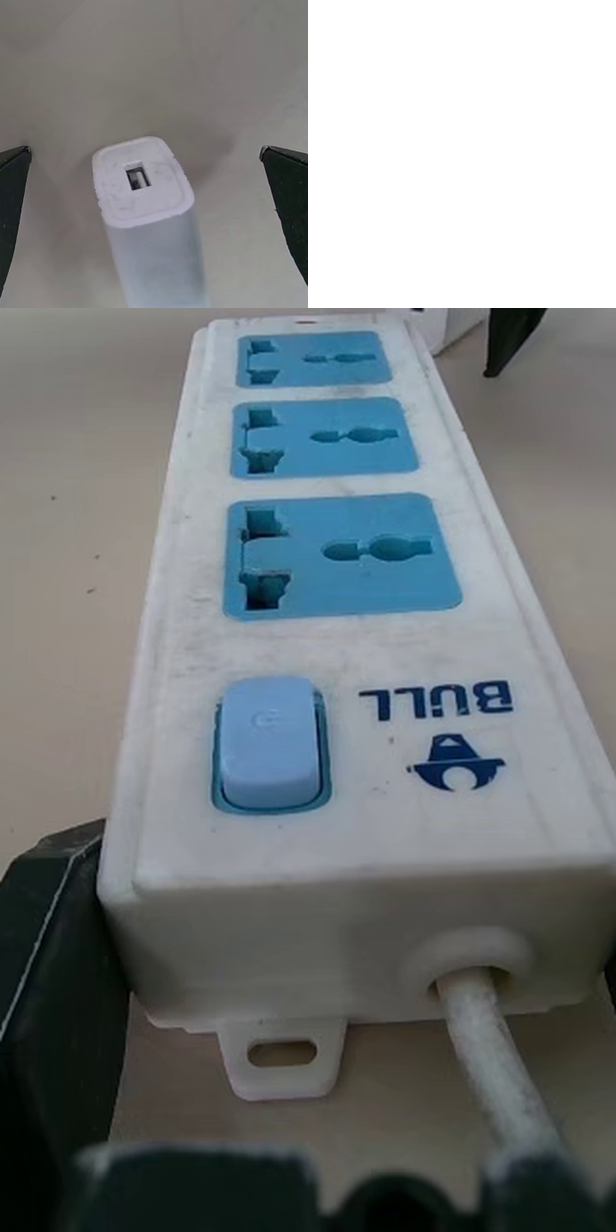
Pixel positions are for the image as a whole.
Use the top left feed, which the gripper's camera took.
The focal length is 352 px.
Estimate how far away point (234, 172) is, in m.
0.116
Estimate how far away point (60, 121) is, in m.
0.103
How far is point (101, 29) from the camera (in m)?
0.093
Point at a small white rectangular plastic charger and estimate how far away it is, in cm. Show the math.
Position in the image: (146, 224)
Edge pixels: (113, 254), (197, 231)
Size in the image = √((197 - 113)² + (254 - 231)²) = 87 px
Real size ≈ 2.2 cm
Depth = focal length · real size / size in the image = 352 · 2.2 / 87 = 8.9 cm
